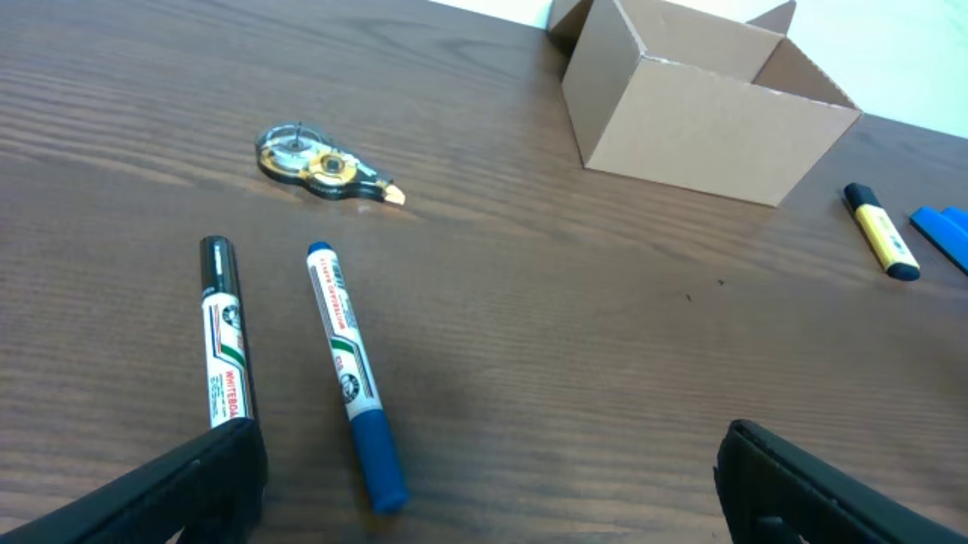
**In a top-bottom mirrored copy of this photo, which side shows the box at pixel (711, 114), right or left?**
Right.

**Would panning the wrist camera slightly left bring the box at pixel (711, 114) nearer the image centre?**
No.

